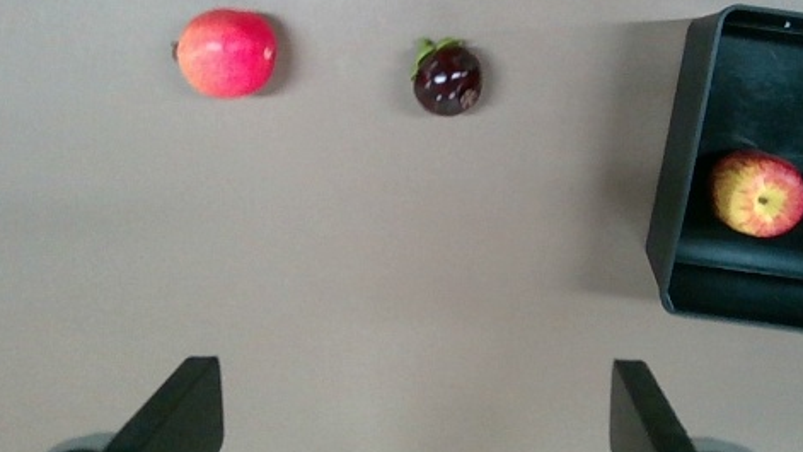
**Estimate how far from the lens the dark green-capped fruit at (445, 77) is. Give it in mm. A rough figure will do. Tell me briefly.**
Looking through the camera, the dark green-capped fruit at (445, 77) is about 542 millimetres away.

**Estimate how far from the lens the pink-red round fruit at (225, 50) is. Give it in mm. A rough figure will do. Tell me briefly.**
Looking through the camera, the pink-red round fruit at (225, 50) is about 532 millimetres away.

**Estimate how far from the lens the apple at (756, 188) is. Give it in mm. A rough figure will do. Tell me briefly.**
Looking through the camera, the apple at (756, 188) is about 528 millimetres away.

**Estimate how far from the lens the box at (795, 86) is. Give it in mm. A rough figure will do. Tell me briefly.**
Looking through the camera, the box at (795, 86) is about 578 millimetres away.

